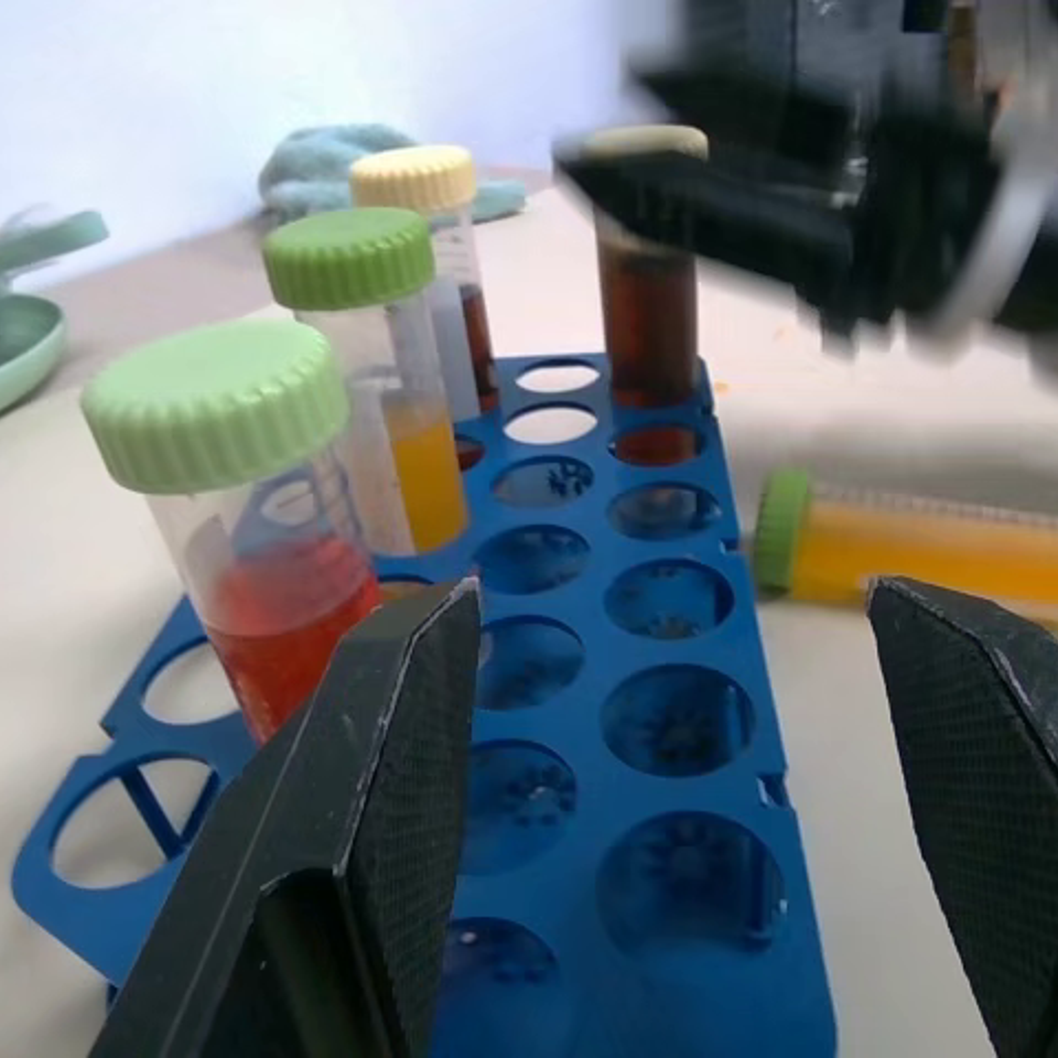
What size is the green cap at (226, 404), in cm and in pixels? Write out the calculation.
True span: about 3.3 cm
Edges: (97, 443), (338, 371)
Span in pixels = sqrt((338 - 97)^2 + (443 - 371)^2) = 252 px
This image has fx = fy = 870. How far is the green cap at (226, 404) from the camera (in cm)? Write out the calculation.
Distance = focal length * true span / span in pixels = 870 * 3.3 / 252 = 11.4 cm
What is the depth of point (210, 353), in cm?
12.3
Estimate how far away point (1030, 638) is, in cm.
7.7
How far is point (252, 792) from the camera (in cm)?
6.5
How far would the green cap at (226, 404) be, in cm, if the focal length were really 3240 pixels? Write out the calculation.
Distance = focal length * true span / span in pixels = 3240 * 3.3 / 252 = 42.4 cm
